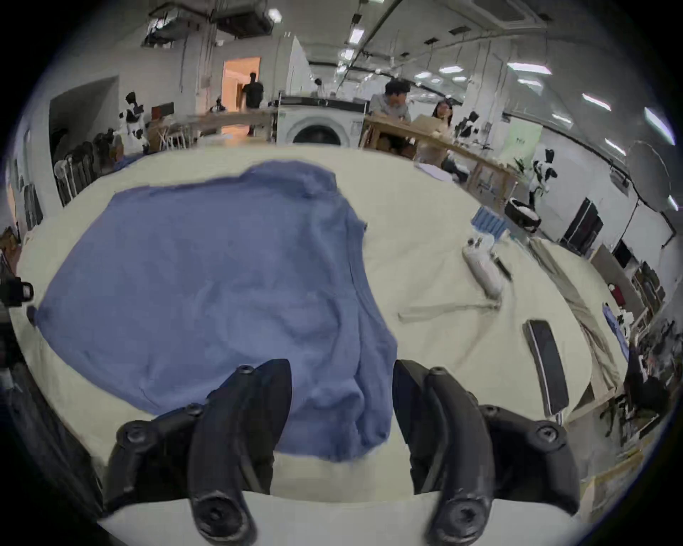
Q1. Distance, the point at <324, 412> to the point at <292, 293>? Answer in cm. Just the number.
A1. 12.7

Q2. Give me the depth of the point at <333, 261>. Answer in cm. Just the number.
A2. 25.0

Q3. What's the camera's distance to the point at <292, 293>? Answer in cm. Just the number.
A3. 21.7

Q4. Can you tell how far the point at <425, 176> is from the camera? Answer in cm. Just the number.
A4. 72.8

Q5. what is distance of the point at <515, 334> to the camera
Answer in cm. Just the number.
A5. 21.6

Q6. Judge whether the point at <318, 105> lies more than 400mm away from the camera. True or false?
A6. True

